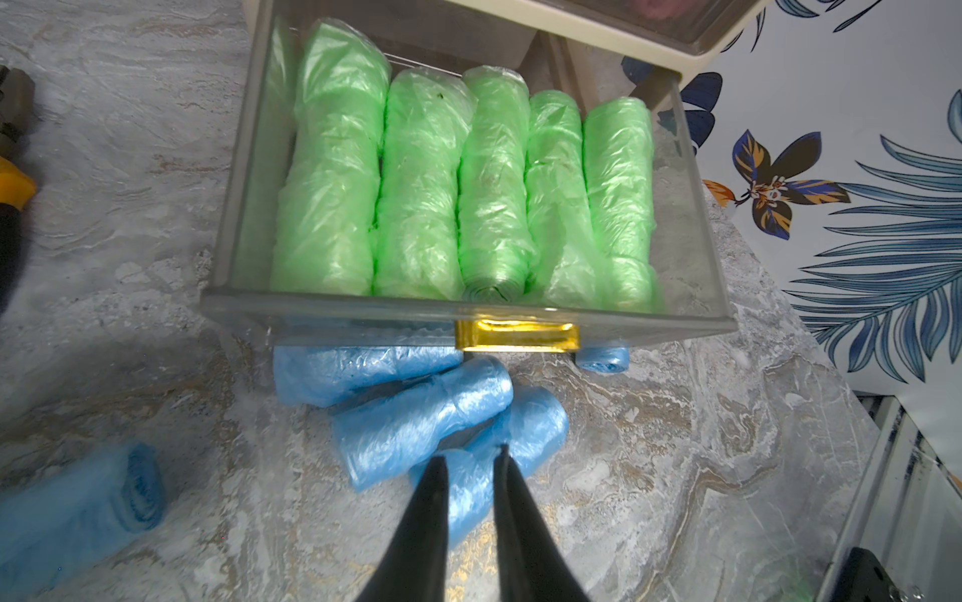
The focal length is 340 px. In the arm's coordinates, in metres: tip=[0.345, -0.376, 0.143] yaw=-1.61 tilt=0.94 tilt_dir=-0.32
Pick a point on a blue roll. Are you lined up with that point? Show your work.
Blue roll: pixel (389, 433)
Spot straight below the gripper: (411, 463)
Offset right in the picture: about -0.014 m
Offset up in the picture: about 0.013 m
Picture right, in the arm's axes = (cos(yaw), sin(yaw)) = (cos(-1.61), sin(-1.61)) = (-0.039, -0.999)
Picture up, in the arm's axes = (-sin(yaw), cos(yaw)) = (0.999, -0.039)
Move = offset right * picture right + offset up * picture up = -0.014 * (-0.039, -0.999) + 0.013 * (0.999, -0.039) = (0.014, 0.013) m
New position = tip + move = (0.345, -0.376) + (0.014, 0.013) = (0.359, -0.363) m
Length of the move = sqrt(0.014^2 + 0.013^2) = 0.019 m
Lined up (within 0.02 m)? 0.019 < 0.02, so yes
